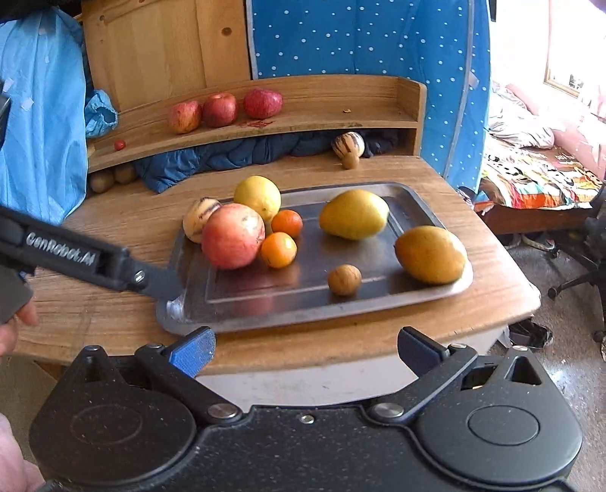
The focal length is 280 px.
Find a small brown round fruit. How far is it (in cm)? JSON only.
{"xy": [345, 277], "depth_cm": 24.0}
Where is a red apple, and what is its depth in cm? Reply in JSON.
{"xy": [219, 111], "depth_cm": 42.0}
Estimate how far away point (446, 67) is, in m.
0.409
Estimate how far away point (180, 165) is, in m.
0.436
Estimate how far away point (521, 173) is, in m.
1.100
